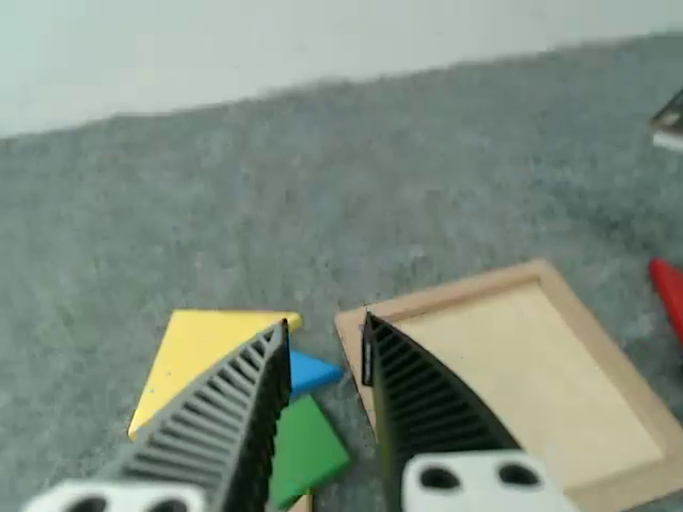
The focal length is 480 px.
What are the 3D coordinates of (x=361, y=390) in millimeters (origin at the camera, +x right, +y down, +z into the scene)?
(10, 62, 224)

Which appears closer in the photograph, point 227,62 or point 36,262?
point 36,262

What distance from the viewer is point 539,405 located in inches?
8.59

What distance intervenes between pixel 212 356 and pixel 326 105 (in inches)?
9.74

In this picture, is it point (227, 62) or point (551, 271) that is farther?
point (227, 62)

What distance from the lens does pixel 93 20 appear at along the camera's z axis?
1.173 feet

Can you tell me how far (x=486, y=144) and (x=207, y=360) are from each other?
0.246 meters

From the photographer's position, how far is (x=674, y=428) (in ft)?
0.658

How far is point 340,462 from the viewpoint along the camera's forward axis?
199 millimetres

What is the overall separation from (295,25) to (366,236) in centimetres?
20.2

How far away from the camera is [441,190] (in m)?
0.321

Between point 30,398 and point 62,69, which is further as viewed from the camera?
point 62,69

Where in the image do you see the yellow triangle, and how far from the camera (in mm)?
[197,346], 241 mm

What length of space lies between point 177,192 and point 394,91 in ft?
0.656

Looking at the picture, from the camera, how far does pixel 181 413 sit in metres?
0.090

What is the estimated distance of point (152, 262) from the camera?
0.963 ft

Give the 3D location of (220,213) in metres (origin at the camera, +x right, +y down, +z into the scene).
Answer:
(-0.079, -0.030, 0.319)

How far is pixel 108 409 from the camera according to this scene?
230 mm
